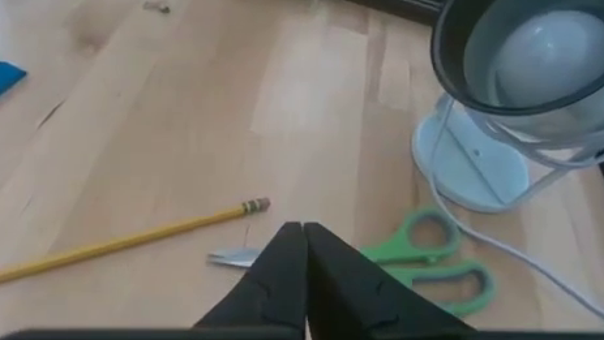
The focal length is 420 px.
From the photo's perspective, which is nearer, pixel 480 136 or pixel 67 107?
pixel 67 107

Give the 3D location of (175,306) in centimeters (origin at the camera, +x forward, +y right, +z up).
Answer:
(23.9, -7.4, -8.0)

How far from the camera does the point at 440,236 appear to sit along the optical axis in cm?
32.7

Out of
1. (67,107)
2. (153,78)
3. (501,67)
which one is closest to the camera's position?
(501,67)

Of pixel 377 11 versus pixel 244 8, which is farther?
pixel 377 11

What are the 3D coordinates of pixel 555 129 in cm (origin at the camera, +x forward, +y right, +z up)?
(26.4, 14.7, 2.4)

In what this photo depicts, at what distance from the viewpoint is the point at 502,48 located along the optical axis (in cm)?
27.5

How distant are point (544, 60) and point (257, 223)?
0.645 feet

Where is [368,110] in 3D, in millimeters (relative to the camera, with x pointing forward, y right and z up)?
(396, 59, 55)

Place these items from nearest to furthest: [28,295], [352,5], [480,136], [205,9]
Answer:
[28,295] < [480,136] < [205,9] < [352,5]

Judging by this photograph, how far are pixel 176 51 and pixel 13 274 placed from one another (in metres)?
0.231

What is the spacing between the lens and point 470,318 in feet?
0.964

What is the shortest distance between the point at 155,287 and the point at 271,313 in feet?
0.673

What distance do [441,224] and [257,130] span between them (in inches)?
6.27

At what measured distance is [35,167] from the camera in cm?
26.4

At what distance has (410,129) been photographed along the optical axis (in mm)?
396

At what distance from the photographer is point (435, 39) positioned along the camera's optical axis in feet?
0.925

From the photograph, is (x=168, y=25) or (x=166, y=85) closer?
(x=166, y=85)

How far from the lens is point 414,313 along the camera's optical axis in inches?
2.48

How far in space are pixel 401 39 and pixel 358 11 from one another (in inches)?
2.38

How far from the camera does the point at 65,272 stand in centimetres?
23.1

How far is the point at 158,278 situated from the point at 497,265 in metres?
0.245

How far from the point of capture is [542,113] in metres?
0.239
